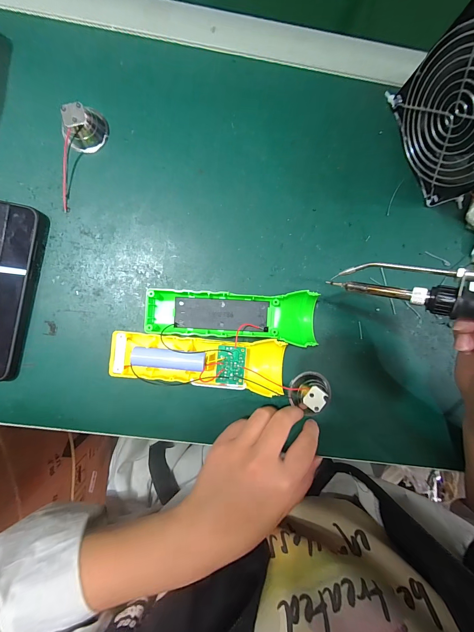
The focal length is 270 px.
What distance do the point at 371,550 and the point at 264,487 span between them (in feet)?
0.348

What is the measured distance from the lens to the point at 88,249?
270mm

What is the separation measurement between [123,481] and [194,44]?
495 millimetres

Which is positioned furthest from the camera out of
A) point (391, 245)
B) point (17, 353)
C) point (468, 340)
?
point (391, 245)

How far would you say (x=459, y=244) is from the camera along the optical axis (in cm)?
29.2

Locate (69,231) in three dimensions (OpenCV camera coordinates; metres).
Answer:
(-0.166, -0.084, 0.269)

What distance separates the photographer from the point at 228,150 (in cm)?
28.0

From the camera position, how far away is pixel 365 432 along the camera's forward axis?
28.4cm

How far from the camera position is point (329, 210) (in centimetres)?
28.6

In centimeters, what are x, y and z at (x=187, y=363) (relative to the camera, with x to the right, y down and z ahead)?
(-4.5, 4.3, 24.6)

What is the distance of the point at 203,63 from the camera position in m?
0.275

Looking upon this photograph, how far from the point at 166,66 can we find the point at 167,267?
0.201 meters

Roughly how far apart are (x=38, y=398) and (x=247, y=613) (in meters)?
0.247

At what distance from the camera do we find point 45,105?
26.3 centimetres

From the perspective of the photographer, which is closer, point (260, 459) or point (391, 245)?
point (260, 459)

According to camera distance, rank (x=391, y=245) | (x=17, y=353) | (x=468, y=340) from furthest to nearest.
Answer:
(x=391, y=245) > (x=17, y=353) > (x=468, y=340)

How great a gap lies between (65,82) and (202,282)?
0.768 feet

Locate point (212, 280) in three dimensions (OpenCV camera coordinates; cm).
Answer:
(-2.5, -3.7, 27.9)

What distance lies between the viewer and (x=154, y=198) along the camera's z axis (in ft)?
0.900

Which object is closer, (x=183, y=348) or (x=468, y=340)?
(x=468, y=340)

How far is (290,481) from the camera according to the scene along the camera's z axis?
202 mm

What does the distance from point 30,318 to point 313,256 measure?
291 mm
